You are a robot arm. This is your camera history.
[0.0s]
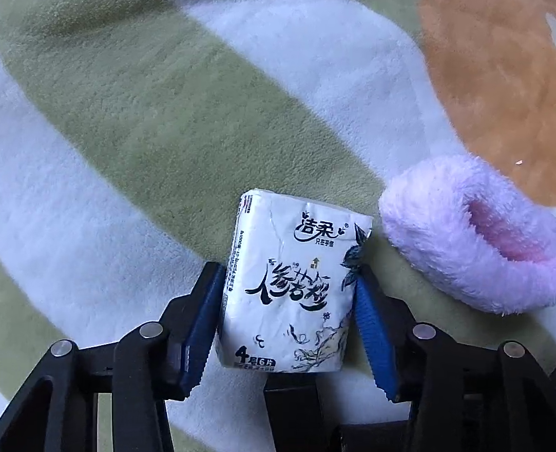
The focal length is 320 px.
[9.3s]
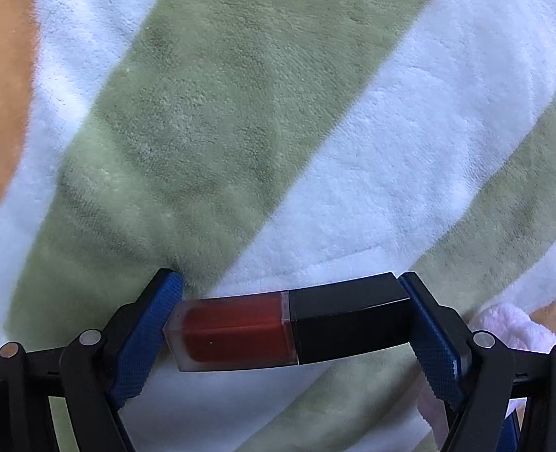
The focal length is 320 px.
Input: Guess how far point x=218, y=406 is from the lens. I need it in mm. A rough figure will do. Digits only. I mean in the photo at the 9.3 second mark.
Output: 143
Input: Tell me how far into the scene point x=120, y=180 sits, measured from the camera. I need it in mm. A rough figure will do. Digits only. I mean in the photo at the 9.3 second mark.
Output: 103
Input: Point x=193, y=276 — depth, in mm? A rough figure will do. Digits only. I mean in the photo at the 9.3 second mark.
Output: 119
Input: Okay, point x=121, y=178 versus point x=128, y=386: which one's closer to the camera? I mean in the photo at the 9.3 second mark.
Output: point x=128, y=386
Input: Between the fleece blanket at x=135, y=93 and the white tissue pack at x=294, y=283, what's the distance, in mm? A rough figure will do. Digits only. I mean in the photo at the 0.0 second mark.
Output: 86
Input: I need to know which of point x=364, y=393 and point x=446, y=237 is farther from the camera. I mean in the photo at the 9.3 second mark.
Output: point x=364, y=393
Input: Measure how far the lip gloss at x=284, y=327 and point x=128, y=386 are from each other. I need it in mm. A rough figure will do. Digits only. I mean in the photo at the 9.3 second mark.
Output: 52
